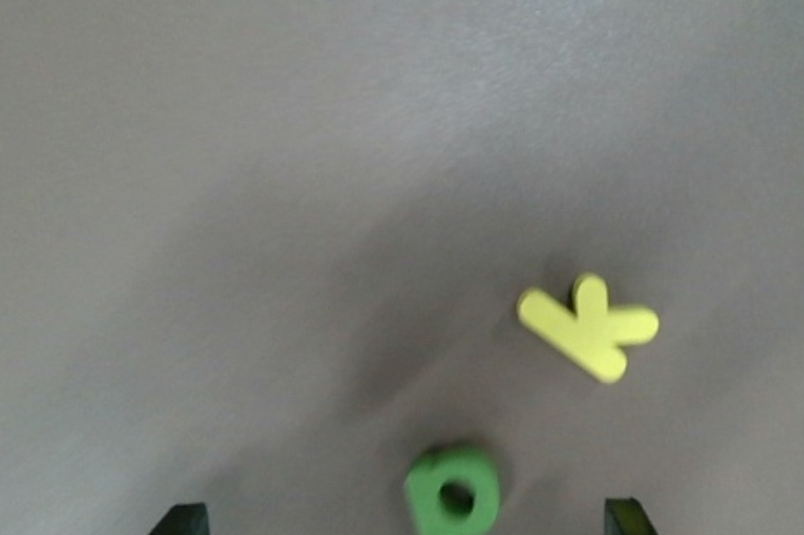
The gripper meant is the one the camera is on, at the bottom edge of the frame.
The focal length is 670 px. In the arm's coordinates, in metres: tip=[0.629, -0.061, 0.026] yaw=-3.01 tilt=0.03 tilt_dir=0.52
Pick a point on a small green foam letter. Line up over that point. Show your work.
Small green foam letter: pixel (451, 485)
Going straight down, the gripper lands at: (413, 475)
Offset right in the picture ≈ 0.010 m
Offset up in the picture ≈ -0.005 m
Picture right, in the arm's axes = (cos(yaw), sin(yaw)) = (cos(-3.01), sin(-3.01)) = (-0.991, -0.131)
Picture up, in the arm's axes = (-sin(yaw), cos(yaw)) = (0.131, -0.991)
Move = offset right × picture right + offset up × picture up = 0.010 × (-0.991, -0.131) + (-0.005) × (0.131, -0.991) = (-0.011, 0.004) m
Goal = tip + move = (0.629, -0.061) + (-0.011, 0.004) = (0.618, -0.057) m
Distance to move = √((-0.011)² + 0.004²) = 0.012 m
Lined up before moving (within 0.02 m)? 0.012 < 0.02, so yes
